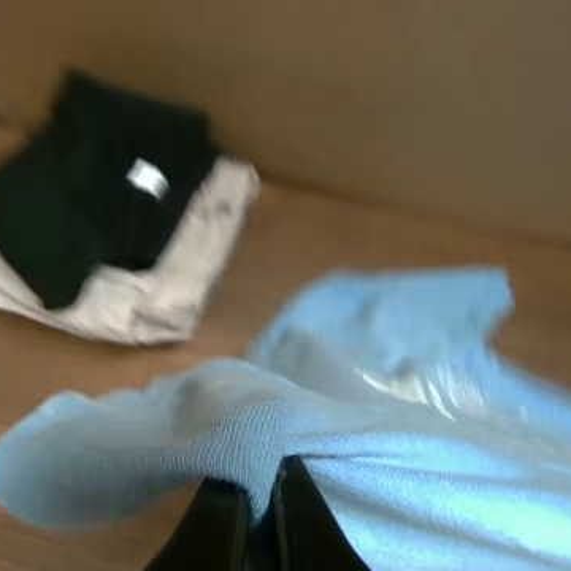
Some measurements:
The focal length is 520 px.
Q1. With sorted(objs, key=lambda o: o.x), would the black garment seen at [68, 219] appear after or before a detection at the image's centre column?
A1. before

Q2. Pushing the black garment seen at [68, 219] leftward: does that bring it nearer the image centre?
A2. no

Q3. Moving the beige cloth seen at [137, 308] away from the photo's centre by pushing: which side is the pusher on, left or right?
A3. right

